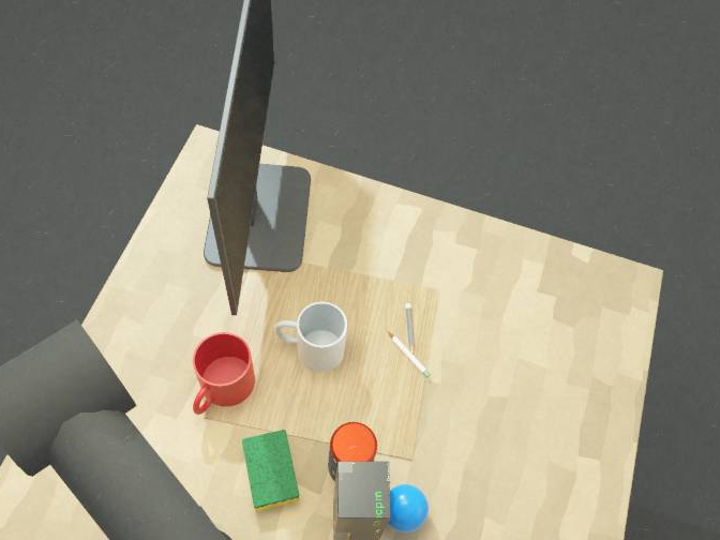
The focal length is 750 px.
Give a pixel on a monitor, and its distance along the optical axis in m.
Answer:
(241,167), 1.041 m

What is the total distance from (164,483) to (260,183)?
828 mm

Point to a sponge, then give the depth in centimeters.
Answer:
(270, 470), 110.4 centimeters

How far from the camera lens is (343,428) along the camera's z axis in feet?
3.43

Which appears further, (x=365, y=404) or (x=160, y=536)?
(x=365, y=404)

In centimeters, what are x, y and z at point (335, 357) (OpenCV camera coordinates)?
(-3.8, 13.7, 117.6)

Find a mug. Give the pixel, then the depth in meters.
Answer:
(223, 368), 1.201 meters

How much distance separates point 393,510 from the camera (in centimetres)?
106.1

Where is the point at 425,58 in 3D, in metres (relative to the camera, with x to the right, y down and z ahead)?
(0.228, -0.734, 2.592)

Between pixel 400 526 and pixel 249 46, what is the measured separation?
70.0 centimetres

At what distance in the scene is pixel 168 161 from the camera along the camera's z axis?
2319 mm

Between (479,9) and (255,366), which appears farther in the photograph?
(479,9)

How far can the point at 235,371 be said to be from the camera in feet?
3.94

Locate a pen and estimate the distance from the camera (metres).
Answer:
(409,355), 1.226 metres

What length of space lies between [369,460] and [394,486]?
0.10 m

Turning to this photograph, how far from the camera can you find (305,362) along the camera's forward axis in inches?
47.05

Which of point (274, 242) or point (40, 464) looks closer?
point (40, 464)

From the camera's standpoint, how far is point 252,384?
1172 millimetres

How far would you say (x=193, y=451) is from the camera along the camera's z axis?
1.14 metres

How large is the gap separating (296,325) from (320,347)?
5.9 cm

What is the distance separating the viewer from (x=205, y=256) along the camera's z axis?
128.9 cm
